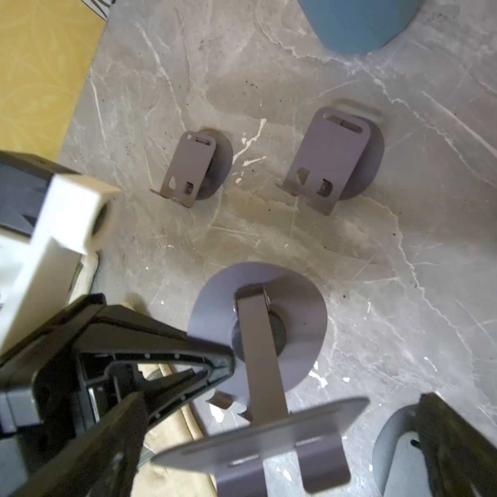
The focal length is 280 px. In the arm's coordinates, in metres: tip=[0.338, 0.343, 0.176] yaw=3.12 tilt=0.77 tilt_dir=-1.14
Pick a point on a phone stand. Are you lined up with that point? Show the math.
Phone stand: pixel (258, 328)
Going straight down, the gripper lands at: (351, 352)
Gap right in the image ≈ -0.025 m
Gap up in the image ≈ 0.023 m
Image right, in the arm's axes = (cos(yaw), sin(yaw)) = (cos(3.12), sin(3.12)) = (-1.000, 0.022)
Image up, in the arm's axes = (-sin(yaw), cos(yaw)) = (-0.022, -1.000)
Move = gap right · image right + gap up · image up = -0.025 · (-1.000, 0.022) + 0.023 · (-0.022, -1.000) = (0.024, -0.024) m
Goal = tip + move = (0.338, 0.343) + (0.024, -0.024) = (0.362, 0.319) m
Length of the move = √(0.024² + (-0.024)²) = 0.034 m
Lined up (within 0.02 m)? 0.034 ≥ 0.02, so no
